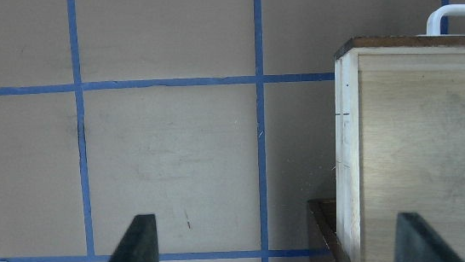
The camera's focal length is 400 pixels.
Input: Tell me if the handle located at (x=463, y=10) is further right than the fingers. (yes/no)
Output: yes
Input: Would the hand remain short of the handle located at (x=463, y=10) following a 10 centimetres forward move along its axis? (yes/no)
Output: yes
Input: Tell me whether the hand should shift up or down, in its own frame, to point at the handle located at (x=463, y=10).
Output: up
